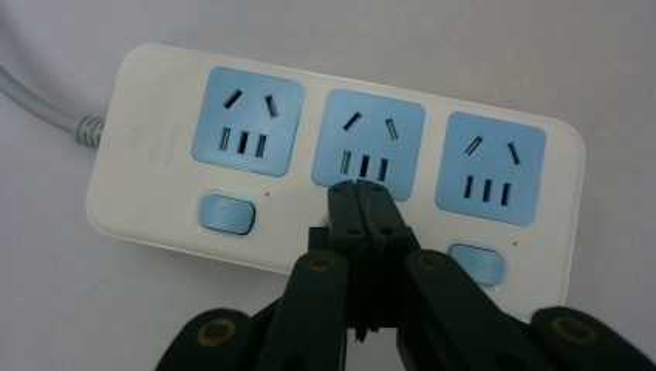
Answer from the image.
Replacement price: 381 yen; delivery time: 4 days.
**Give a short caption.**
Gripper over a power strip

**I want to know how far the power strip located at (155, 139) is from the camera. Use cm. Tell me briefly.**
I'd estimate 11.9 cm.

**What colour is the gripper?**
The gripper is black.

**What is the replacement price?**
381 yen

**depth from camera for the spot at pixel (382, 74)
Use cm. Tell me briefly.**
I'd estimate 14.7 cm.

**Tell me the distance from the viewpoint to the spot at pixel (475, 201). Use cm. Tell me briefly.**
Estimated at 11.3 cm.

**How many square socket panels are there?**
Three

